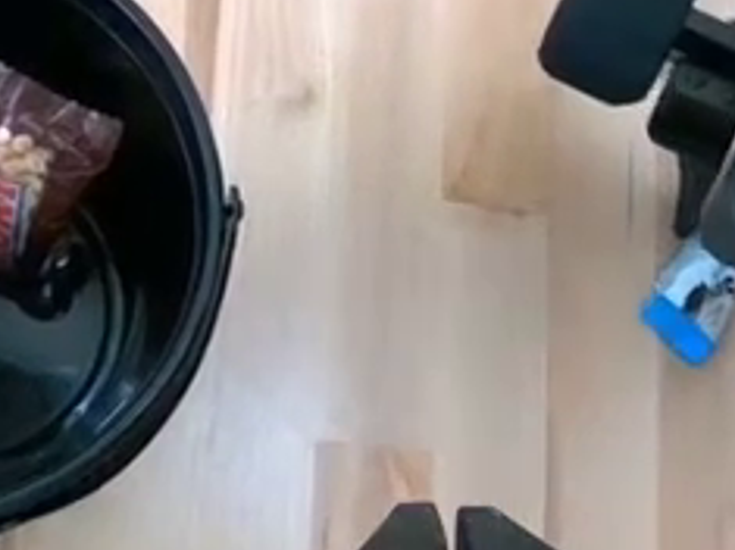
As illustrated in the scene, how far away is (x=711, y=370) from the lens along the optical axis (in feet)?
1.307

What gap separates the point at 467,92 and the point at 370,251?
0.251 feet

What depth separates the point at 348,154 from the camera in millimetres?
379

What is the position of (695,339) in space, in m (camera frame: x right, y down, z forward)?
(0.126, 0.025, 0.391)

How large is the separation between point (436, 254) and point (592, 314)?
66 millimetres

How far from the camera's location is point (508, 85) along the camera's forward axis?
0.403 m

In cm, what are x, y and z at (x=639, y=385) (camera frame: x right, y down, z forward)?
(10.5, 4.3, 38.8)

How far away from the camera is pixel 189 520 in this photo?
1.090 ft

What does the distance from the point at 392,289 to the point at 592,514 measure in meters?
0.112

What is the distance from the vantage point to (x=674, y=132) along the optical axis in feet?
1.160

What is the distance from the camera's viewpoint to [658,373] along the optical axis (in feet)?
1.286

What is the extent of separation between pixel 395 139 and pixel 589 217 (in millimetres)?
82

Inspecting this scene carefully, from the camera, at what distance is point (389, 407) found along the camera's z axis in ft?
1.181

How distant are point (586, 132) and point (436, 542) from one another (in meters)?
0.336

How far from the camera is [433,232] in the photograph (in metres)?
0.381

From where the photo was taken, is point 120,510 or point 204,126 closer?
point 204,126

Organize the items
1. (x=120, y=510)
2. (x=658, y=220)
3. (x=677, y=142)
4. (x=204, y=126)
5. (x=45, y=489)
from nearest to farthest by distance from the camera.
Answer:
(x=45, y=489), (x=204, y=126), (x=120, y=510), (x=677, y=142), (x=658, y=220)

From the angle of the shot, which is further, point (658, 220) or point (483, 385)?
point (658, 220)

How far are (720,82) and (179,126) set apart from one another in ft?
0.620

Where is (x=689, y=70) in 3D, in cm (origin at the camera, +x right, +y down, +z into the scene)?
(10.7, -6.8, 34.6)

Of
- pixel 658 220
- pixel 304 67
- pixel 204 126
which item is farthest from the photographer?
pixel 658 220

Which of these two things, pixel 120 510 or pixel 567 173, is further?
pixel 567 173

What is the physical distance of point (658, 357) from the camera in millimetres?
394
